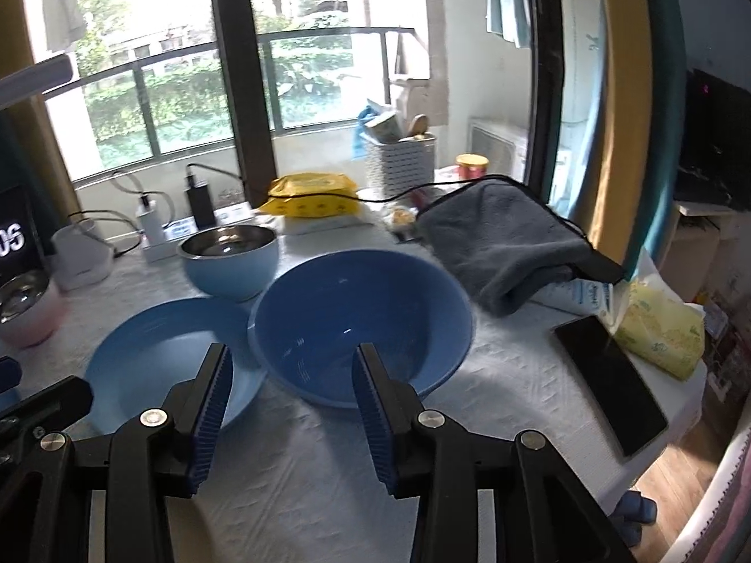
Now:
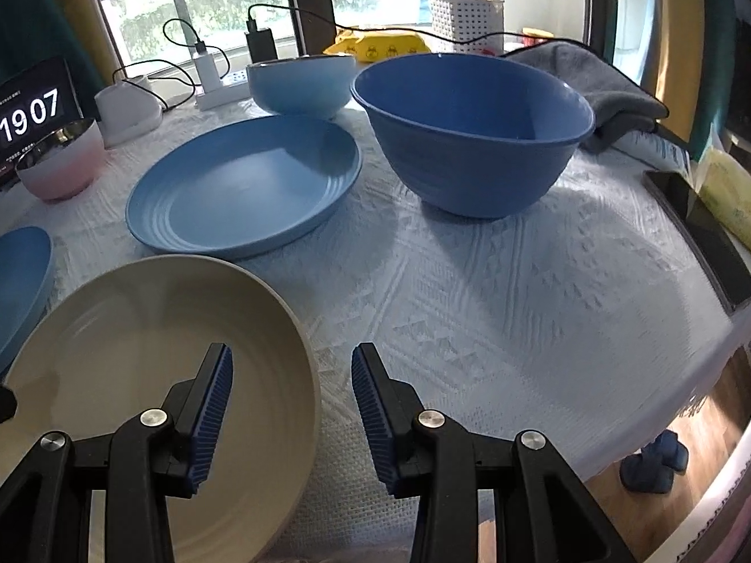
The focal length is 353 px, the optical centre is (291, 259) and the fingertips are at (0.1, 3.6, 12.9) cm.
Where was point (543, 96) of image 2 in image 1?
[440, 300]
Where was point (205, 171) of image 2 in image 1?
[146, 347]
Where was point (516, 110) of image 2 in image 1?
[413, 313]
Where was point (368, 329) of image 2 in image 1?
[261, 512]
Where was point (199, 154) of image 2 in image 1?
[141, 330]
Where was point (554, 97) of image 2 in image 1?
[449, 304]
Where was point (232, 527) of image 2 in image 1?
out of view
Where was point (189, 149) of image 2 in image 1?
[133, 325]
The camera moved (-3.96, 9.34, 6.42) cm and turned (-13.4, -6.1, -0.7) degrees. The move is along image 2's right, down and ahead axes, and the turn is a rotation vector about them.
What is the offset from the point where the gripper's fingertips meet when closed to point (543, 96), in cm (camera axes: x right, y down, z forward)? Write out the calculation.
Same point in image 1: (440, 300)
Lens distortion: too large to triangulate
Depth ≈ 19.6 cm
Right of the camera ≈ 19.3 cm
Down from the camera ≈ -12.5 cm
Offset = (right, down, depth) − fingertips = (19.3, -12.5, 19.6) − (0.1, 3.6, 12.9) = (19.2, -16.1, 6.7) cm
Between the fingers? no
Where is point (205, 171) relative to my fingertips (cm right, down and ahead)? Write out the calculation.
Same point in image 1: (146, 347)
Lens distortion: too large to triangulate
Depth ≈ 32.4 cm
Right of the camera ≈ -8.2 cm
Down from the camera ≈ -8.4 cm
Offset = (right, down, depth) − fingertips = (-8.2, -8.4, 32.4) − (0.1, 3.6, 12.9) = (-8.3, -12.0, 19.5) cm
Between the fingers? no
